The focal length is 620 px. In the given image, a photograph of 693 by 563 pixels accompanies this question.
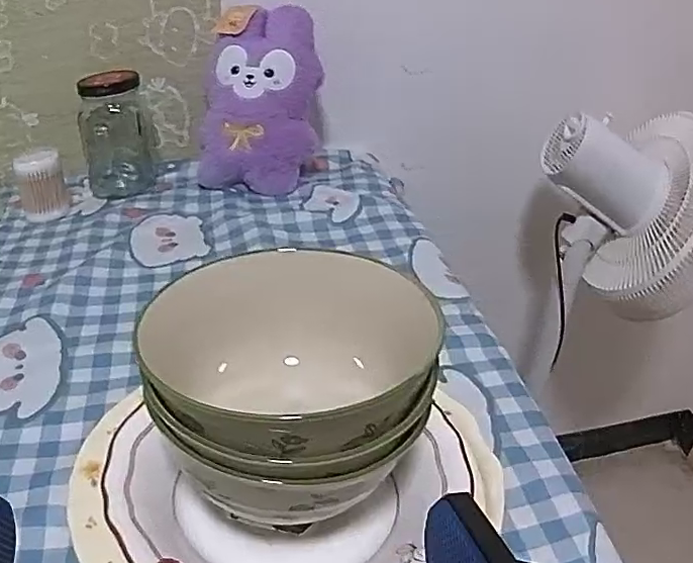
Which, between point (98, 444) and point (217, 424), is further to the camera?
point (98, 444)

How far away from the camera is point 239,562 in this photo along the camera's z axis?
26.5cm

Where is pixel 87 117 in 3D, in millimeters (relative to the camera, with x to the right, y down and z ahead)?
(-279, -187, 632)

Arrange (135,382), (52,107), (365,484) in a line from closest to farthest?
1. (365,484)
2. (135,382)
3. (52,107)

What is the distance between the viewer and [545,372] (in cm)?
90.4

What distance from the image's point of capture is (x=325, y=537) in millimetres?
279

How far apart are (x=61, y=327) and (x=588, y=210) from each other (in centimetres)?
63.2

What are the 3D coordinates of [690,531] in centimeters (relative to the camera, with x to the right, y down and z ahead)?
(78.3, 50.8, 113.8)

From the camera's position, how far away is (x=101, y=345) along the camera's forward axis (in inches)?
17.61

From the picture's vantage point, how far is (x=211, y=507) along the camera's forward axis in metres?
0.291

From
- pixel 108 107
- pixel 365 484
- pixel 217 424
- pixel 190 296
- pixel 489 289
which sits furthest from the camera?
pixel 489 289

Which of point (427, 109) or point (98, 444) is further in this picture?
point (427, 109)

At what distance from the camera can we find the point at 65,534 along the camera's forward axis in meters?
0.296

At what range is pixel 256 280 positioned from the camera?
0.296 m

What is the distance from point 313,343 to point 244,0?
55.8 cm

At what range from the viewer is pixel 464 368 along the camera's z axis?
1.444 ft

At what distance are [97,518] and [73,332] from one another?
0.240 meters

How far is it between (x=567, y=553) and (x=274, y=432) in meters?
0.203

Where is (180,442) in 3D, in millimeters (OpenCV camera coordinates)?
(-62, 61, 226)

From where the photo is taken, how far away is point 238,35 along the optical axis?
2.199 ft

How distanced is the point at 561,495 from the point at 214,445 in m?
0.228

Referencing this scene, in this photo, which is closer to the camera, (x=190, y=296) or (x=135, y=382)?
(x=190, y=296)

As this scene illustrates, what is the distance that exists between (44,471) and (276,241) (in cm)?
31.3
